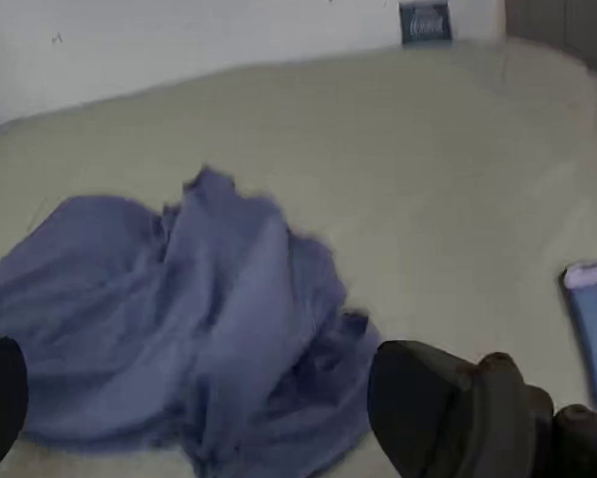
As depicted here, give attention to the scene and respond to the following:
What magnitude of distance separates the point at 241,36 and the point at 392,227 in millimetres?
901

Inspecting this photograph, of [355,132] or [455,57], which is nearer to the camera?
[355,132]

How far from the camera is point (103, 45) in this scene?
3.050 feet

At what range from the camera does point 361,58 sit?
91.5 cm

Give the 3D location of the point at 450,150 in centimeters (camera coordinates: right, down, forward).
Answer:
(22.7, -11.6, 47.2)

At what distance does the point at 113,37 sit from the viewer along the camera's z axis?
916 mm

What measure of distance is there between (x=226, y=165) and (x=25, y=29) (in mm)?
1147

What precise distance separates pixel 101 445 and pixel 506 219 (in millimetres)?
449

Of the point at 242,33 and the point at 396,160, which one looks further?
the point at 242,33

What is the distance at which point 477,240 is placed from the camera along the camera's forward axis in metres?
0.35

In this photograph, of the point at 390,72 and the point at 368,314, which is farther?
the point at 390,72

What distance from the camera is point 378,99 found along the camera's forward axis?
642 millimetres

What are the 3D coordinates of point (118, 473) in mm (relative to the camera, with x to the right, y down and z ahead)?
(-119, 187, 203)

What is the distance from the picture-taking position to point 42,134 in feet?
2.62

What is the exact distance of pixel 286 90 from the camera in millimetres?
757

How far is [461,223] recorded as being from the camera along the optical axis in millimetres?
372

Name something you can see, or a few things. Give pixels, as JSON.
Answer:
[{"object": "crumpled shirt", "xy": [161, 316]}]

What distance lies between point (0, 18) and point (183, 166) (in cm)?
119.3
